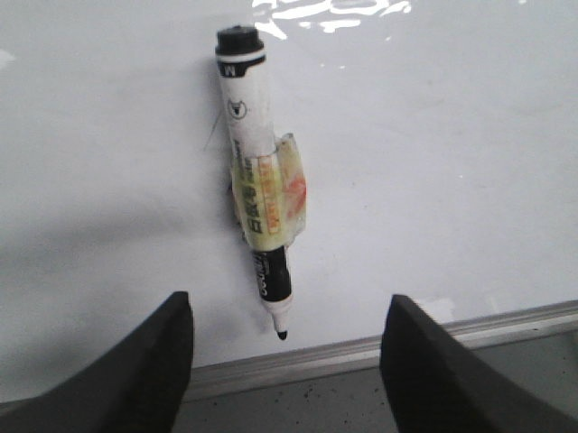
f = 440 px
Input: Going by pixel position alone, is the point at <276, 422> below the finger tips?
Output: yes
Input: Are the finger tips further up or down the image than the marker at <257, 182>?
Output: down
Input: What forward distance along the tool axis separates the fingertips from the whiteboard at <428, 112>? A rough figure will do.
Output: ~9 centimeters
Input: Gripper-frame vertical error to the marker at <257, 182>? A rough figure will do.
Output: 2 centimeters up
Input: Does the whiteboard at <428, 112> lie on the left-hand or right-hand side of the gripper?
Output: right
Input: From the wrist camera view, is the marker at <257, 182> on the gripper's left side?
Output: yes
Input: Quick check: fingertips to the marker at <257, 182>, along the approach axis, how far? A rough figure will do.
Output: ~6 centimeters
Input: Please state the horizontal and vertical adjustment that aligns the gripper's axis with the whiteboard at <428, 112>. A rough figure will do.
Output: 6 centimeters to the right, 4 centimeters up
